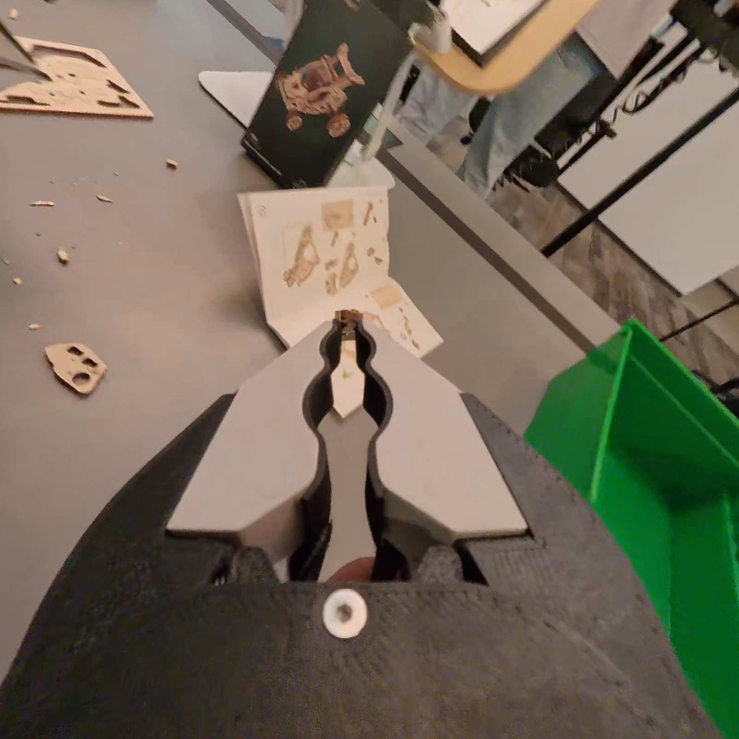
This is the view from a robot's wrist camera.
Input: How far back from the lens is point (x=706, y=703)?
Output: Approximately 27.6 centimeters.
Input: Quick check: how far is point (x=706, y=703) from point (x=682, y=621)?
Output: I get 6.2 centimeters.
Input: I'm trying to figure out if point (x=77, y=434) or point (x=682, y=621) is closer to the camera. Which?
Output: Point (x=77, y=434) is closer.
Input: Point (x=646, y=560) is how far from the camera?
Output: It's about 36.3 centimeters away.
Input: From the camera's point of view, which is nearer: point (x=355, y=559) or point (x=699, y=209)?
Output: Pretty sure it's point (x=355, y=559).
